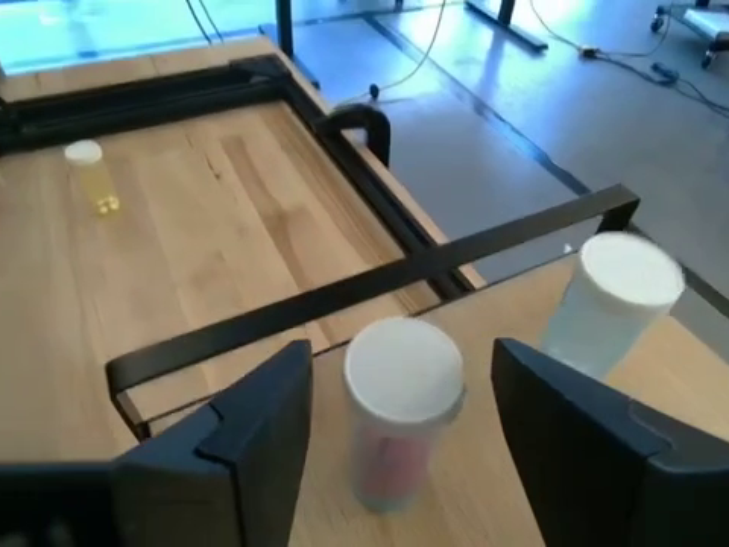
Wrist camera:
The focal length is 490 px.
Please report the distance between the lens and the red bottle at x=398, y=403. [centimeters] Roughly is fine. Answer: It's 10 centimeters away.
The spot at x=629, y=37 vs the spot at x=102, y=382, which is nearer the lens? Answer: the spot at x=102, y=382
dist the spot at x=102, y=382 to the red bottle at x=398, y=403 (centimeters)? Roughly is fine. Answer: Around 29 centimeters.
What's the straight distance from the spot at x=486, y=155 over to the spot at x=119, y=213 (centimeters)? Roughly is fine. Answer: Around 181 centimeters, point to point.
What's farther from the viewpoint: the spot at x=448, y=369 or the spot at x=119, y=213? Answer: That would be the spot at x=119, y=213.
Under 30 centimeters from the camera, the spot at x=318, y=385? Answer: yes
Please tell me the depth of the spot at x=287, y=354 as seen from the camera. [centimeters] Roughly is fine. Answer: Roughly 10 centimeters from the viewpoint.
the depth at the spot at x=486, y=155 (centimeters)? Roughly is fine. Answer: The camera is 204 centimeters from the spot at x=486, y=155.
